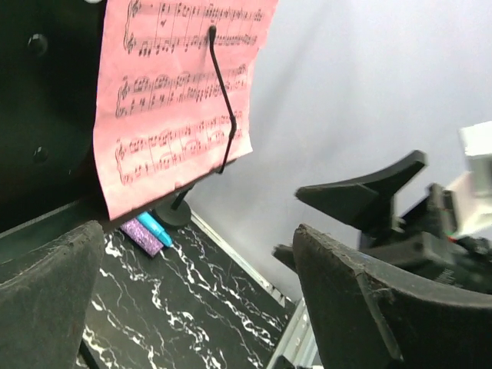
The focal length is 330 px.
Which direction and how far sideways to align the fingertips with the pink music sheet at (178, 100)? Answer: Left by 18 millimetres
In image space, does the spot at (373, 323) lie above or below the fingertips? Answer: Below
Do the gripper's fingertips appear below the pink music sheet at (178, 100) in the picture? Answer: Yes
